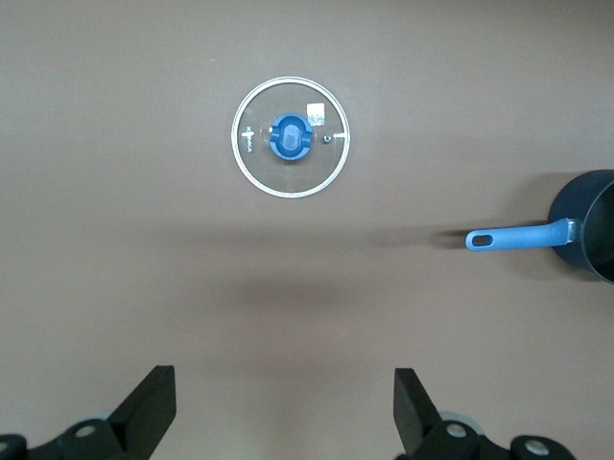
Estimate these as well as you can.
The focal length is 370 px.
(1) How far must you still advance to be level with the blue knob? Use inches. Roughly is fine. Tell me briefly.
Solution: Close to 14 inches.
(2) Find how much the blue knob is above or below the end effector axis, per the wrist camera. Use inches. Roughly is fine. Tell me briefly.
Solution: About 7 inches up.
